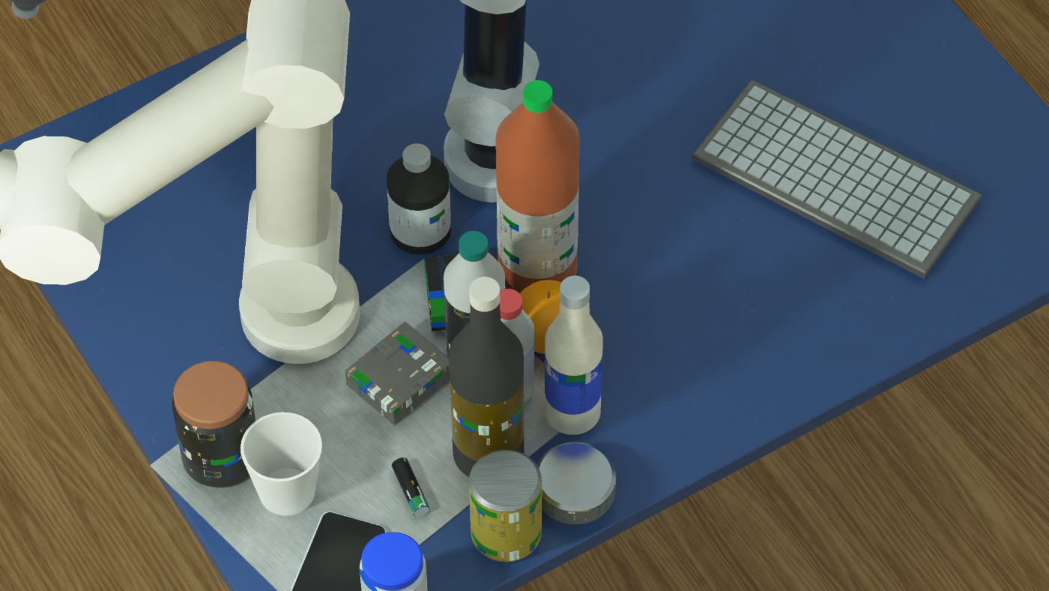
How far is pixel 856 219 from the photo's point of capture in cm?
337.6

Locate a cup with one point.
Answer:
[282,460]

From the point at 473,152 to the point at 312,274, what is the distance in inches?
12.17

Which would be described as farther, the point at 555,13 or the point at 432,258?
the point at 555,13

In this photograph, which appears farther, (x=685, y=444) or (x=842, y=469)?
(x=842, y=469)

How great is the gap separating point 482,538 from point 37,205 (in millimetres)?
584

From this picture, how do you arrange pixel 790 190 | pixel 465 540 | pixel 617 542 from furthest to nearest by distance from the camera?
1. pixel 617 542
2. pixel 790 190
3. pixel 465 540

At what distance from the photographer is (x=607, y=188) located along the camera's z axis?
134.75 inches

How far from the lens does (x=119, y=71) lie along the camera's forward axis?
4.529m

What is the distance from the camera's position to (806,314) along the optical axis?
3324 mm

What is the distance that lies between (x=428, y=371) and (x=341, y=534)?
20.9 cm

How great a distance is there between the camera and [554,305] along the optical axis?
3241mm

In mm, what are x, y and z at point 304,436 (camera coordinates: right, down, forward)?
(-229, 147, 3158)

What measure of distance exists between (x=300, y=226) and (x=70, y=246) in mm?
294

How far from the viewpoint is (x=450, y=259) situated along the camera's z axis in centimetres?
332.9

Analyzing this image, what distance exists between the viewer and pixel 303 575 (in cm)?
312.8

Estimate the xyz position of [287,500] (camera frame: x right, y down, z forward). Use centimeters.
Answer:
(-24.6, 21.2, 314.3)

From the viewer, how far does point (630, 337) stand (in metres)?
3.308
